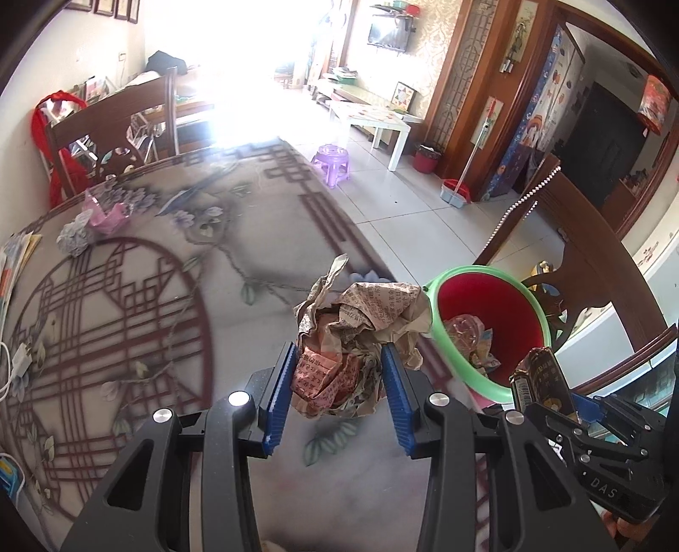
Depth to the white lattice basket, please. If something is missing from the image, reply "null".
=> null
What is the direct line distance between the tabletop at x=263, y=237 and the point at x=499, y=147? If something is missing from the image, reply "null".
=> 2.145 m
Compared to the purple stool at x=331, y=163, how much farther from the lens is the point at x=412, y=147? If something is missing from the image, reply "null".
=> 0.595 m
